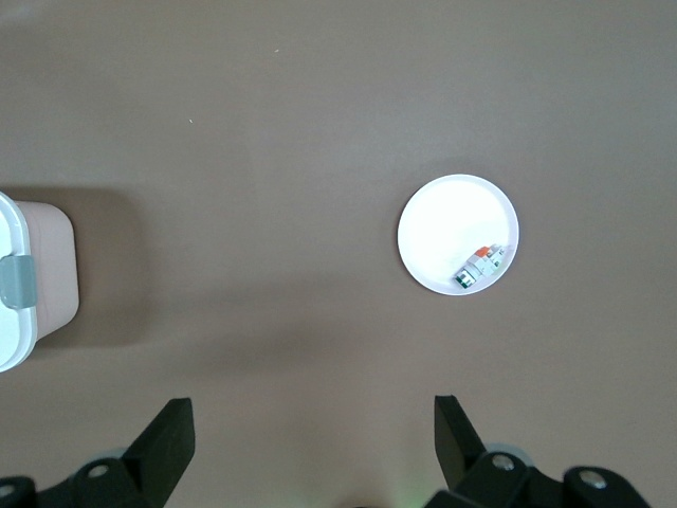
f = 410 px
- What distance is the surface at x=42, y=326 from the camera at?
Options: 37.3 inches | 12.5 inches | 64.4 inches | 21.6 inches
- 21.6 inches
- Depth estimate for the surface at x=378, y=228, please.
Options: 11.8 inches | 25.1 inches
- 25.1 inches
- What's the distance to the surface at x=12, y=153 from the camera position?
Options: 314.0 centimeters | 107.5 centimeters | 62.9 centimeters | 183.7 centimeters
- 62.9 centimeters
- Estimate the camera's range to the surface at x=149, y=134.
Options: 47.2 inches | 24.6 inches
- 24.6 inches
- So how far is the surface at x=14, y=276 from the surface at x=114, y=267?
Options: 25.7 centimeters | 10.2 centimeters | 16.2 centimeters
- 16.2 centimeters
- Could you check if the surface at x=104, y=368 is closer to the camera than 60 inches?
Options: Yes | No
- Yes
